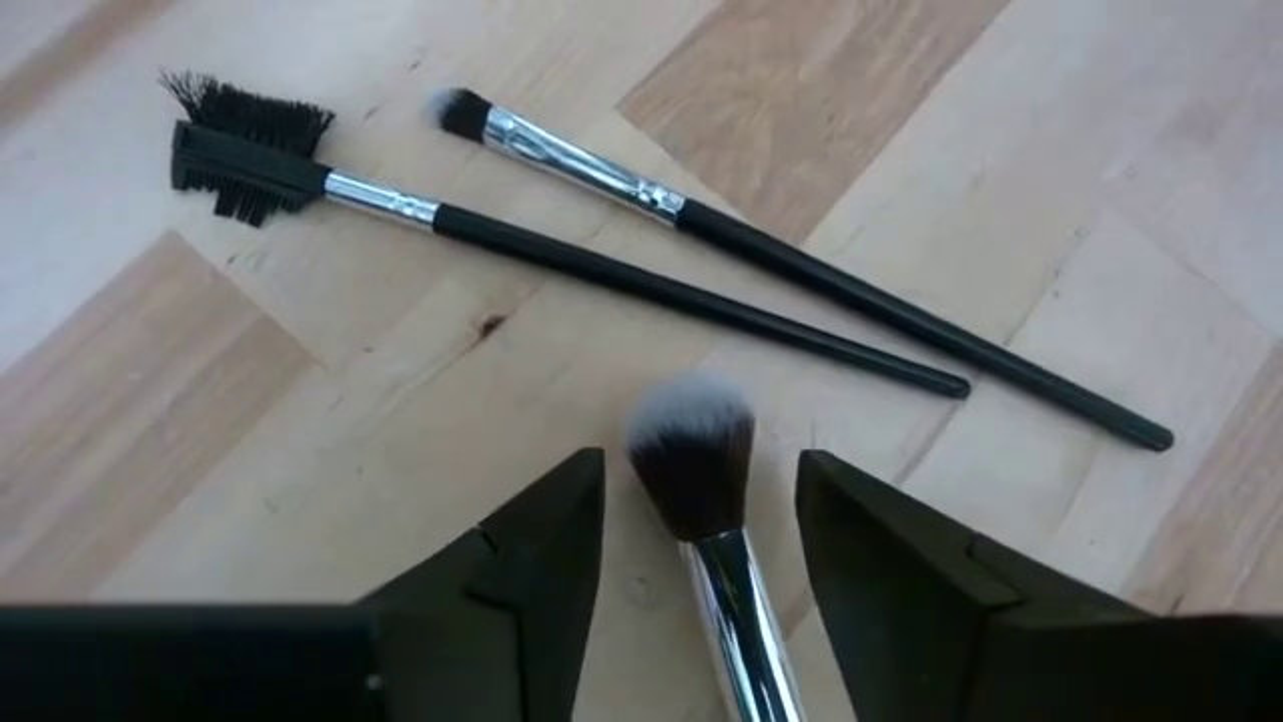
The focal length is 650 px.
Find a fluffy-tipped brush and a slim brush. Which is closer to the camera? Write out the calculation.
Fluffy-tipped brush: at (692, 418), depth ≈ 10.3 cm
Slim brush: at (470, 117), depth ≈ 12.4 cm
Depths: 10.3 < 12.4
Closer: fluffy-tipped brush
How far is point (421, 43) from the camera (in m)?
0.129
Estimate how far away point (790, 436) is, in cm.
12.0
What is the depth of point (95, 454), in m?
0.111
